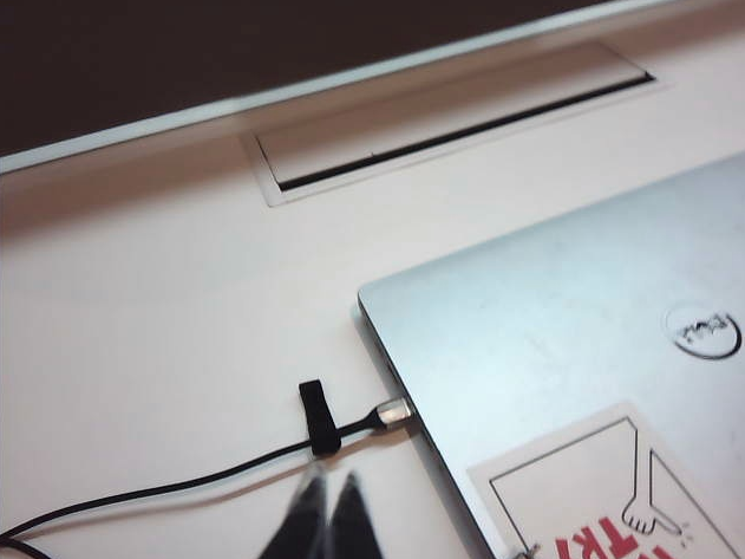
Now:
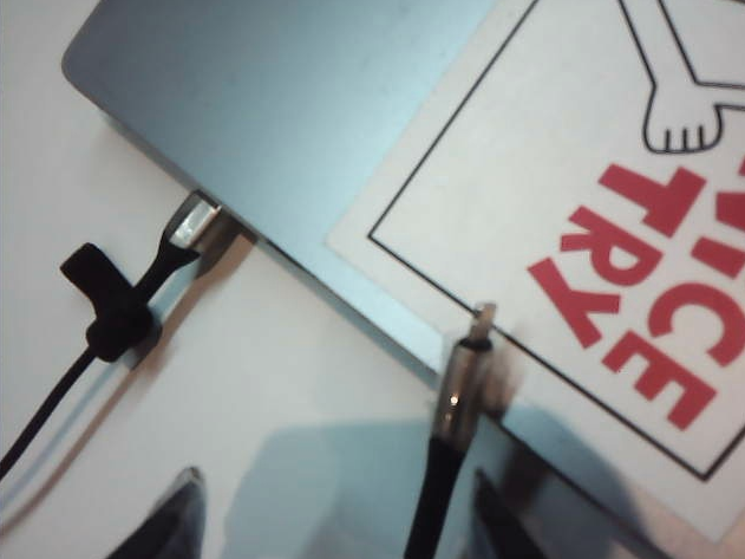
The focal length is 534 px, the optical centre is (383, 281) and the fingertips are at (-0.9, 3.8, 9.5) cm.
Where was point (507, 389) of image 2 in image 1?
out of view
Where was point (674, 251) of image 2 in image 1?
out of view
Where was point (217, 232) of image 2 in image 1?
[402, 423]
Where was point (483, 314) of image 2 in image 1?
[530, 551]
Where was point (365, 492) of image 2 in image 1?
out of view
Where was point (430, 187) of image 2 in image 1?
[528, 476]
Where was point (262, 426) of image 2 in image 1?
[377, 537]
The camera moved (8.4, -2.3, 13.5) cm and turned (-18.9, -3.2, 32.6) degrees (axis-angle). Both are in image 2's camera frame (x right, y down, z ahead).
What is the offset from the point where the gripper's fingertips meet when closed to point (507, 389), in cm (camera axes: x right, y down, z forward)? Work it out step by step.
Match in image 1: out of view, so can't triangulate
Estimated depth ≈ 9.9 cm
Right of the camera = (x - centre x) · depth / focal length = (507 - 383) · 9.9 / 534 = 2.3 cm
Down from the camera = (y - centre y) · depth / focal length = (389 - 281) · 9.9 / 534 = 2.0 cm
From the fingertips = (right, down, depth) - fingertips = (2.3, 2.0, 9.9) - (-0.9, 3.8, 9.5) = (3.2, -1.8, 0.4) cm
Between the fingers? maybe
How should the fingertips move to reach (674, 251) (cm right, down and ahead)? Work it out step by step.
Match in image 1: out of view, so can't triangulate
Estimated depth ≈ 9.4 cm
Right of the camera = (x - centre x) · depth / focal length = (674 - 383) · 9.4 / 534 = 5.1 cm
Down from the camera = (y - centre y) · depth / focal length = (251 - 281) · 9.4 / 534 = -0.5 cm
From the fingertips = (right, down, depth) - fingertips = (5.1, -0.5, 9.4) - (-0.9, 3.8, 9.5) = (6.0, -4.3, -0.1) cm
Between the fingers? no
